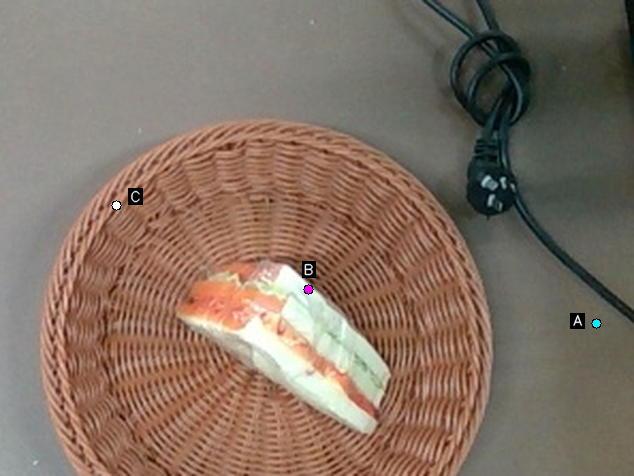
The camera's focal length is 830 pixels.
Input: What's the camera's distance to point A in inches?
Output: Its depth is about 24.9 inches.
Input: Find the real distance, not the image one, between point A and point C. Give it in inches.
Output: Approximately 14.1 inches.
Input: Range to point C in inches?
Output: Somewhere near 21.1 inches.
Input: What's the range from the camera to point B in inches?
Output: 19.0 inches.
